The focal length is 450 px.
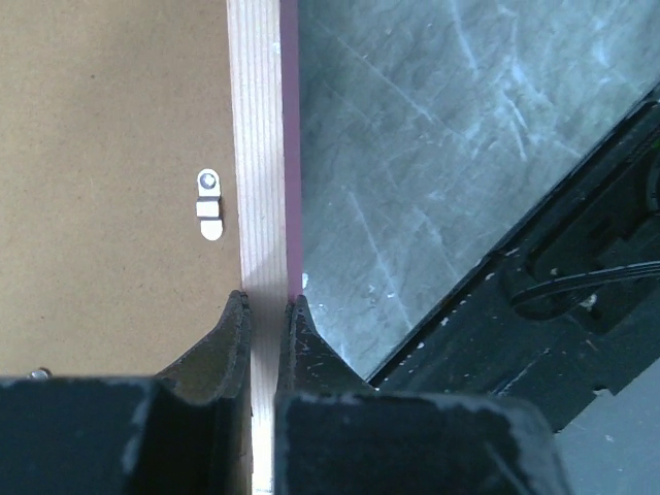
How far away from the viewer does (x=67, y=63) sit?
0.520ft

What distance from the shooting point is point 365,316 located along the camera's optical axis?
0.272m

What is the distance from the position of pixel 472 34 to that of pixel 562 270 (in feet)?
0.472

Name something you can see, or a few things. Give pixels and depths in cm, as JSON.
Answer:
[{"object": "small white clip", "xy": [209, 204], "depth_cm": 16.1}]

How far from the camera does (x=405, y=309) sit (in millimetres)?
275

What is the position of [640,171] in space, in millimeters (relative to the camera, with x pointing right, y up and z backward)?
(174, 43, -263)

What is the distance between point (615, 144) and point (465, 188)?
3.46 inches

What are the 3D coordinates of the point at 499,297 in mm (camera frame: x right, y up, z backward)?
(102, -30, -278)

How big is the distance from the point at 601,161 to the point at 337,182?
152mm

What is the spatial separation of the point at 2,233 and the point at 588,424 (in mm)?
354

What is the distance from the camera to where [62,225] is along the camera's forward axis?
0.172m

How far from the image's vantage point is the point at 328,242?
260mm

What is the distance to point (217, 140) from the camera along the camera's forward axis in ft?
0.517

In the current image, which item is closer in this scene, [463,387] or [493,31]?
[493,31]

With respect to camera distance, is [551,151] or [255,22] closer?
[255,22]

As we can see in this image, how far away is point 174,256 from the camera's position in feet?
0.551

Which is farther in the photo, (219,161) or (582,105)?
(582,105)

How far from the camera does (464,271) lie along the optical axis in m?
0.274
